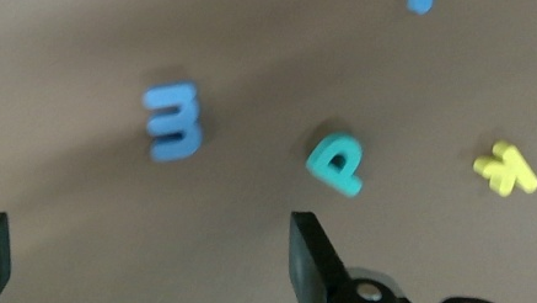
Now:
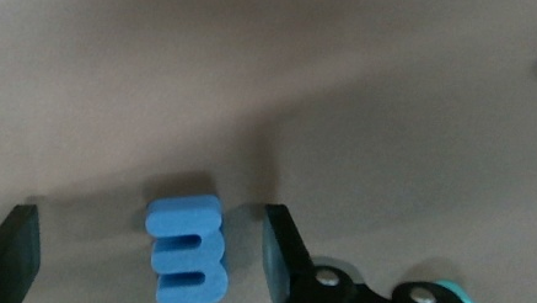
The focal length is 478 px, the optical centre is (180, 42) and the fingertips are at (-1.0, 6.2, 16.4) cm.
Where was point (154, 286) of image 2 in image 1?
[149, 149]
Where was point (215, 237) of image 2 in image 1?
[191, 104]
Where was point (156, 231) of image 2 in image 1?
[150, 104]
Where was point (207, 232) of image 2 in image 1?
[185, 102]
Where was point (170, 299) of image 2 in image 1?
[162, 153]
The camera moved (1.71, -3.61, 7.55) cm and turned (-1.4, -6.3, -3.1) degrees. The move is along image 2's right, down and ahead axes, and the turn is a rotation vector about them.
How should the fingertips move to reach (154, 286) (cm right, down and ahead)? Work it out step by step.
Same point in image 1: (149, 149)
Lens distortion: small
Without the rotation = (149, 149) rotated by (1.4, 6.3, 3.1) degrees = (196, 136)
Parallax in y = 136 - 286 = -150 px
Pixels from centre = 136 - 42 = 94 px
Depth = (focal length × move down - pixels from centre × move ahead) / parallax = (478 × (-3.61) - 94 × 7.55) / (-150) = (-1725.58 - 709.7) / (-150) = -2435.28 / (-150) = 16.2 cm
Right of the camera = (x - centre x) × depth / focal length = (154 - 180) × 16.2 / 478 = -0.9 cm
Down from the camera = (y - centre y) × depth / focal length = (286 - 42) × 16.2 / 478 = 8.3 cm
Offset = (right, down, depth) - fingertips = (-0.9, 8.3, 16.2) - (-1.0, 6.2, 16.4) = (0.1, 2.1, -0.2) cm
Is that point where the fingertips would close? no
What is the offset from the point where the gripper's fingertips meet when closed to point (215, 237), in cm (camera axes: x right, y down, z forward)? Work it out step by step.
Same point in image 1: (191, 104)
Lens distortion: small
Without the rotation = (191, 104) rotated by (1.4, 6.3, 3.1) degrees = (241, 95)
Parallax in y = 95 - 237 = -142 px
Pixels from centre = 95 - 42 = 53 px
Depth = (focal length × move down - pixels from centre × move ahead) / parallax = (478 × (-3.61) - 53 × 7.55) / (-142) = (-1725.58 - 400.15) / (-142) = -2125.73 / (-142) = 15.0 cm
Right of the camera = (x - centre x) × depth / focal length = (215 - 180) × 15.0 / 478 = 1.1 cm
Down from the camera = (y - centre y) × depth / focal length = (237 - 42) × 15.0 / 478 = 6.1 cm
Offset = (right, down, depth) - fingertips = (1.1, 6.1, 15.0) - (-1.0, 6.2, 16.4) = (2.1, -0.1, -1.4) cm
Is that point where the fingertips would close? maybe
